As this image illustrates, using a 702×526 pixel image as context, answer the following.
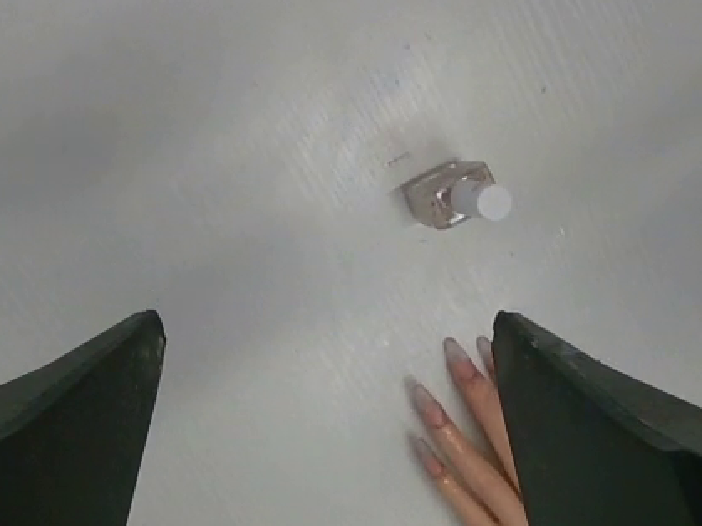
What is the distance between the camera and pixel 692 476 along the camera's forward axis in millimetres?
68

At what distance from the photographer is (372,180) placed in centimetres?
32.8

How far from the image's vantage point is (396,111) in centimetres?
32.4

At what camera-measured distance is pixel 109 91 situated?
29.6 centimetres

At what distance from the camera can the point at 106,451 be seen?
0.113m

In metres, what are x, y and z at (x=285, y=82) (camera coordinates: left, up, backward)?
(0.031, 0.086, -0.311)

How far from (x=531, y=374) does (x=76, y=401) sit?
79mm

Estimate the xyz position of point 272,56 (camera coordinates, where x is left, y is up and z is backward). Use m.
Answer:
(0.037, 0.098, -0.308)

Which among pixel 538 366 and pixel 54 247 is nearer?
pixel 538 366

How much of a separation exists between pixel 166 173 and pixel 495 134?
0.541 feet

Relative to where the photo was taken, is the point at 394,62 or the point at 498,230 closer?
the point at 394,62

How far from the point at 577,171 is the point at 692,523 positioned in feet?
0.995

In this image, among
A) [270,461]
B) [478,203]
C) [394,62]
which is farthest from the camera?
[270,461]

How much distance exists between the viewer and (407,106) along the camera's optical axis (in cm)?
32.5

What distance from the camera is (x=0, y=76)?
0.285m

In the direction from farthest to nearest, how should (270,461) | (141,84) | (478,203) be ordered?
(270,461)
(141,84)
(478,203)

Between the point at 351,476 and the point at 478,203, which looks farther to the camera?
the point at 351,476

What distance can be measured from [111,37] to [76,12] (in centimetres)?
1.8

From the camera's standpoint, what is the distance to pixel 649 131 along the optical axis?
354mm

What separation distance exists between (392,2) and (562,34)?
0.297 feet

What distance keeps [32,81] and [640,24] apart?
30.3 centimetres

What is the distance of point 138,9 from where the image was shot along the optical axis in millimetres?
292

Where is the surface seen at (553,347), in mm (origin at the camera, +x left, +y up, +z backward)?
(-36, -15, -119)
